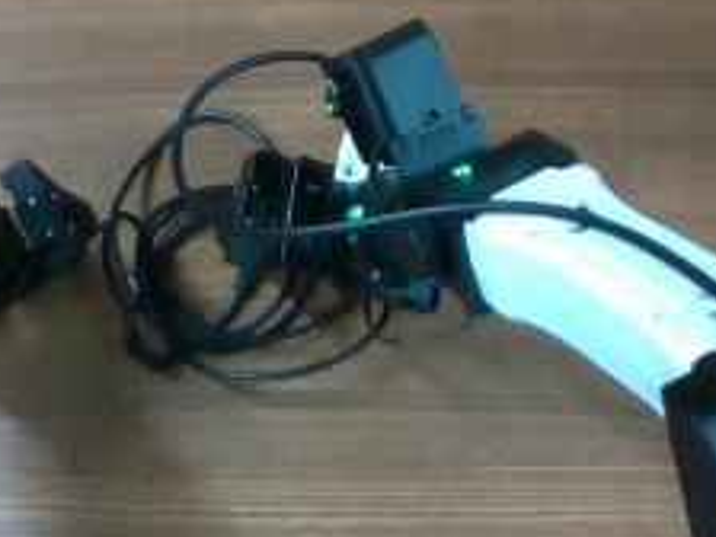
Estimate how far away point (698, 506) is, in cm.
51.6
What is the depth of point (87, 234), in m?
0.866
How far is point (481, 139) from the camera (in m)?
0.732
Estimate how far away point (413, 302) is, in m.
0.870
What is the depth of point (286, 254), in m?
0.825
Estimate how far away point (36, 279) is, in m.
0.817
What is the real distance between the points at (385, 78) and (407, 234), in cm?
8.7
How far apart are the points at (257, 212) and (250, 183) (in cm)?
1.7
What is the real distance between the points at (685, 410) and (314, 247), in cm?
37.3
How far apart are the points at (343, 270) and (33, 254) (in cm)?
17.7
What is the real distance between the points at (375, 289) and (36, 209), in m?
0.200
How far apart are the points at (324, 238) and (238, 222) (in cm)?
5.0
